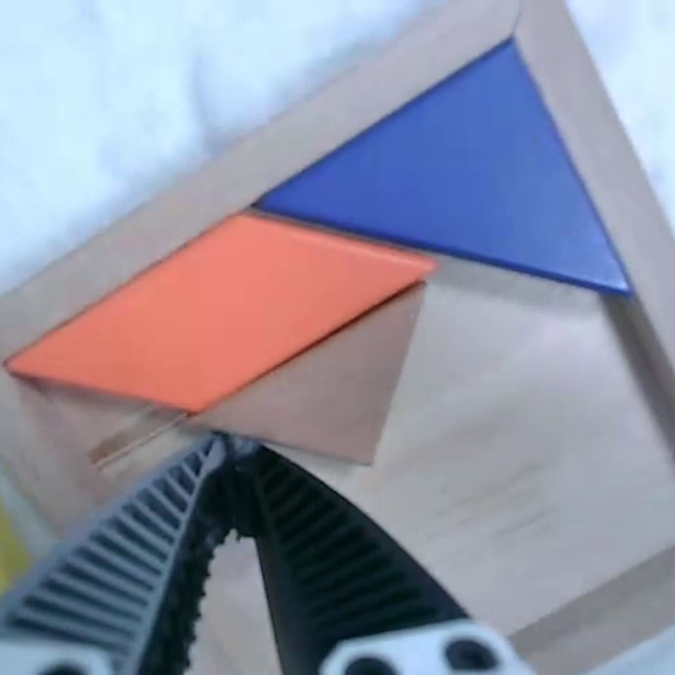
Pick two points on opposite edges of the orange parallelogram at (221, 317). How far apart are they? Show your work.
True size ≈ 2.5 cm
Edges: (181, 249), (258, 378)
Size in the image = √((258 - 181)² + (378 - 249)²) = 150 px
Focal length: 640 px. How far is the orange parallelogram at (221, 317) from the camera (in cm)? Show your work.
Depth = focal length · true size / size in the image = 640 · 2.5 / 150 = 10.7 cm
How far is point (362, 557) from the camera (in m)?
0.094
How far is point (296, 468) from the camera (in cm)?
11.1
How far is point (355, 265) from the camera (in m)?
0.103
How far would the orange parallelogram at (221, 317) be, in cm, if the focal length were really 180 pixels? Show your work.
Depth = focal length · true size / size in the image = 180 · 2.5 / 150 = 3.0 cm
